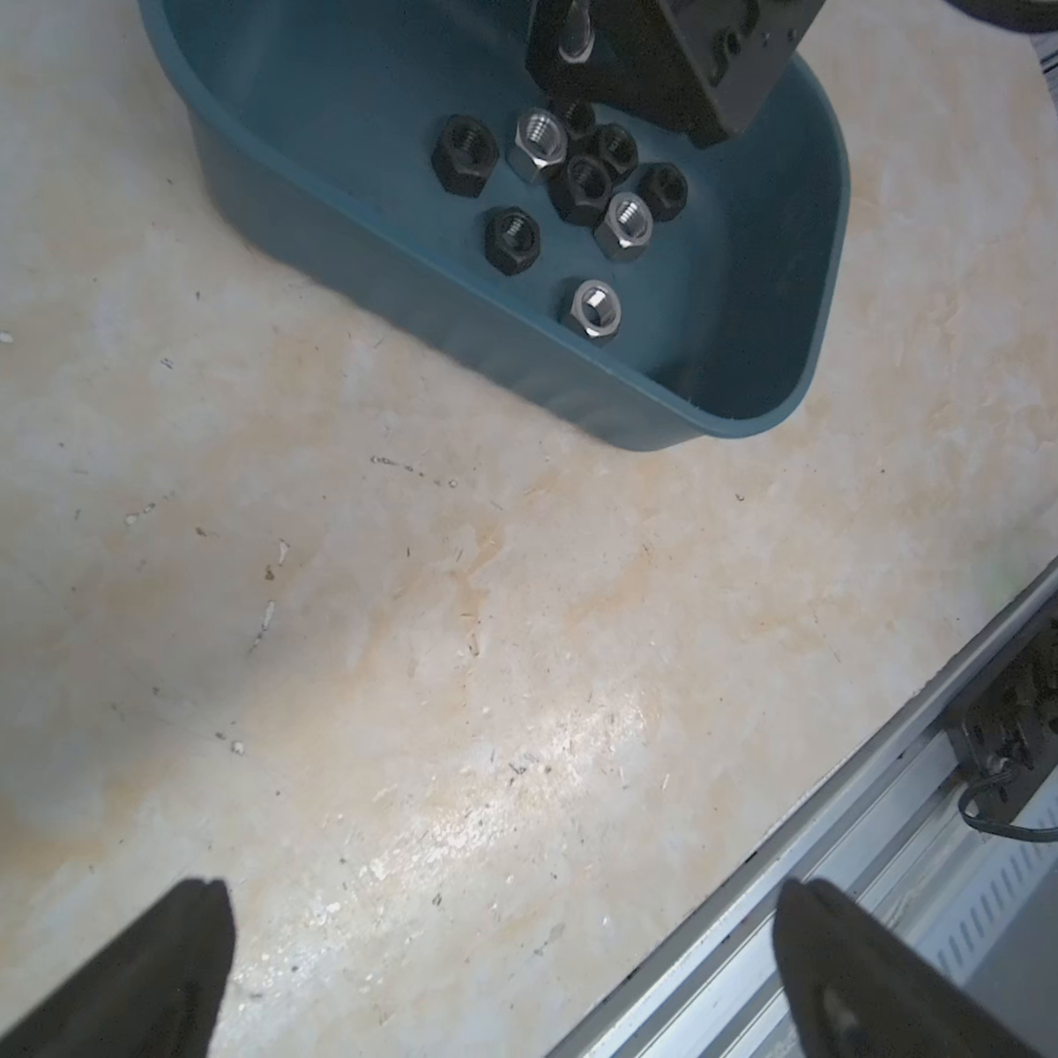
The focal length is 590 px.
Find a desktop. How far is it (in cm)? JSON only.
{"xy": [167, 548], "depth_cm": 19.7}
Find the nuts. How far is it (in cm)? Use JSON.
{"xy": [581, 182], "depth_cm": 26.3}
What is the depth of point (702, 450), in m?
0.286
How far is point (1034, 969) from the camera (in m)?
0.344
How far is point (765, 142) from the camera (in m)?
0.253
